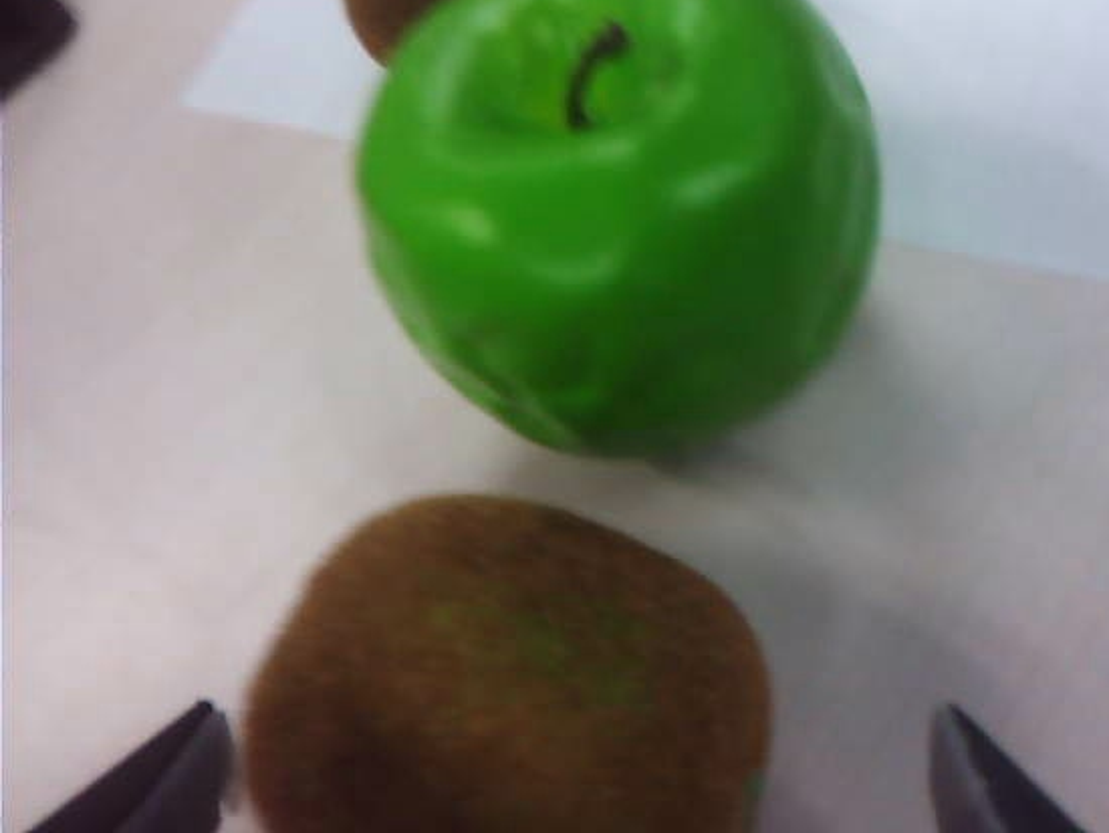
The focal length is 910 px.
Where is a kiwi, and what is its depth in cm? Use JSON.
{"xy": [495, 662], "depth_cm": 10.8}
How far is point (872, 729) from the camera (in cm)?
14.2
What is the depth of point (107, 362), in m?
0.211
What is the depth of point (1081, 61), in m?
0.184
